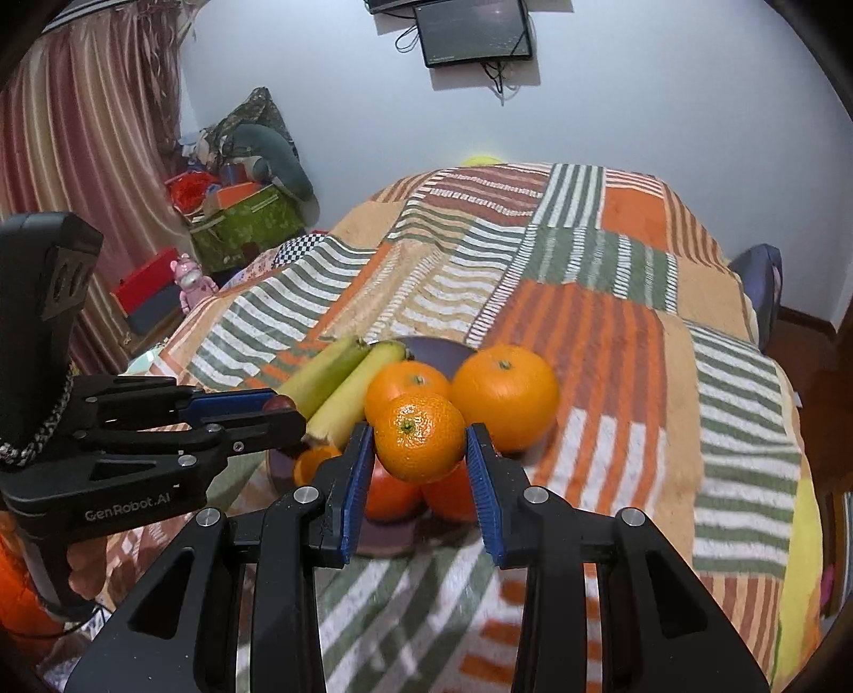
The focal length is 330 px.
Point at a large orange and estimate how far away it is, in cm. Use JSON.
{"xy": [505, 388], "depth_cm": 17.4}
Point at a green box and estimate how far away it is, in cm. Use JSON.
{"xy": [267, 217], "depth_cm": 135.8}
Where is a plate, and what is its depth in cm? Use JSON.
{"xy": [425, 530], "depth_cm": 16.8}
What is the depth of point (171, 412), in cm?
13.7
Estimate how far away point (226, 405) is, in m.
0.151
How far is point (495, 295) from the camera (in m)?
0.347
